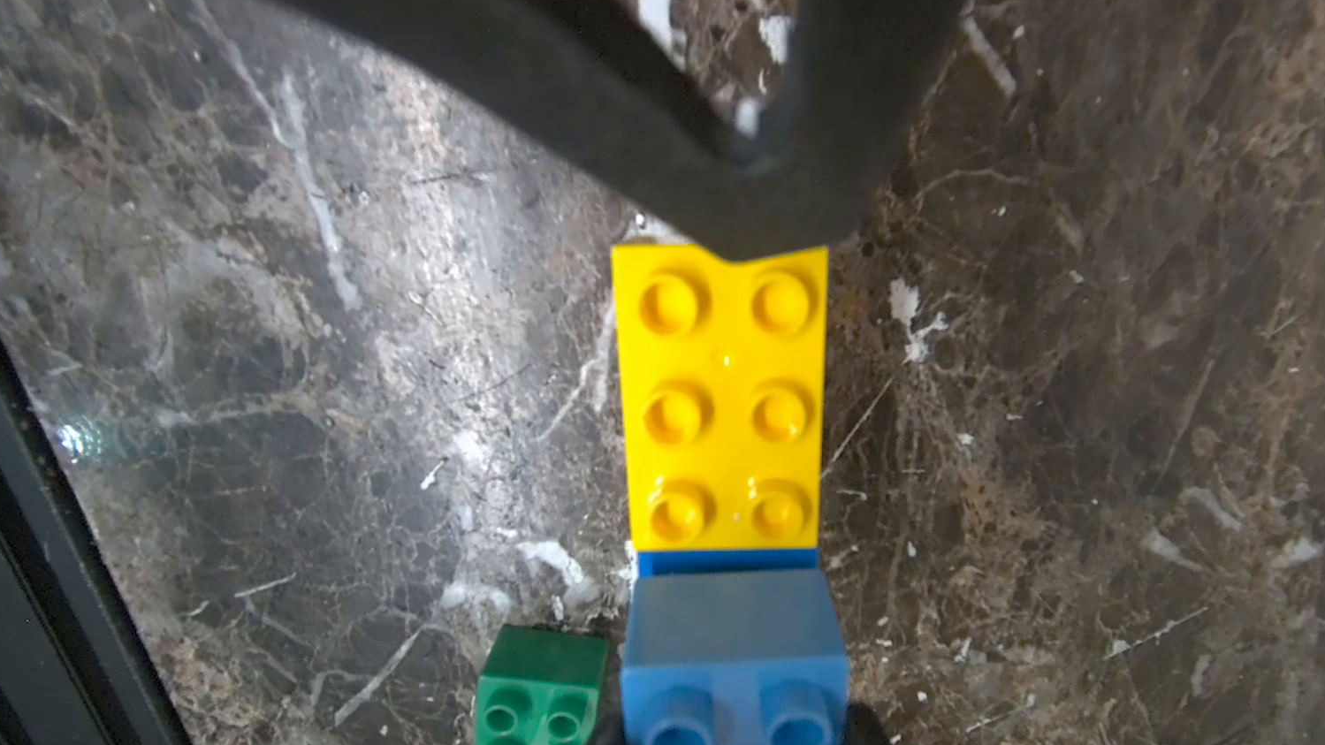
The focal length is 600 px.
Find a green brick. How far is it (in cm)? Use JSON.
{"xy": [539, 684], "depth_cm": 15.8}
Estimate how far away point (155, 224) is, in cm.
13.5
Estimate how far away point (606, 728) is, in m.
0.087
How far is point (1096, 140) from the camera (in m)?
0.140
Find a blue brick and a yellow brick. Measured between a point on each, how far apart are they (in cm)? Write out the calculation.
Blue brick: at (658, 563), depth ~ 10.2 cm
Yellow brick: at (722, 327), depth ~ 9.0 cm
Difference in the image plane ~ 3.8 cm
Depth difference = 10.2 - 9.0 = 1.2 cm
Distance = sqrt(difference in the image plane**2 + depth difference**2) = sqrt(3.8**2 + 1.2**2) = 4.0 cm
